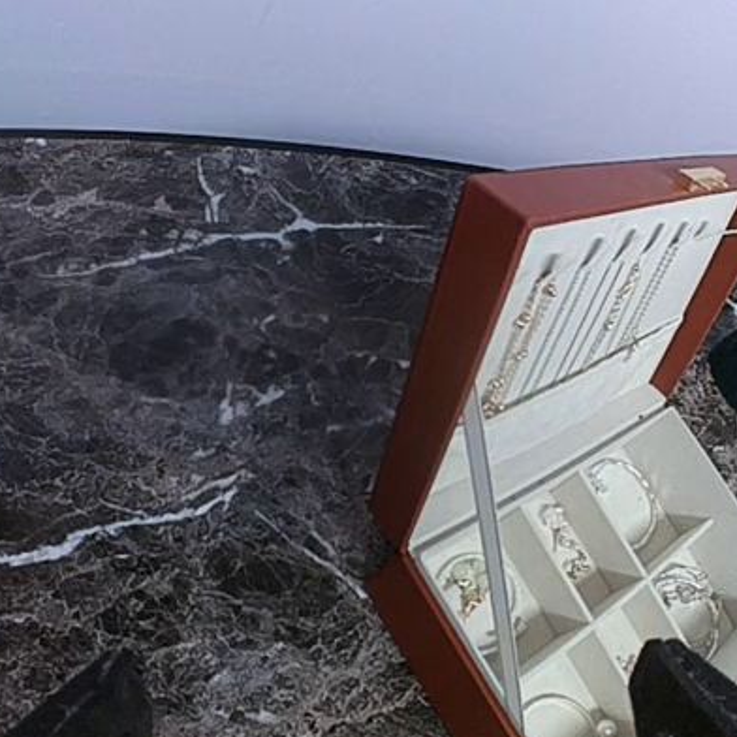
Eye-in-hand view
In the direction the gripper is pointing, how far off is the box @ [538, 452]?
224 mm

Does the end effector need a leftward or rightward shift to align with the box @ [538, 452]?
right

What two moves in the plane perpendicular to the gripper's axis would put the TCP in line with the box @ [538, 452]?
83 mm right, then 102 mm down

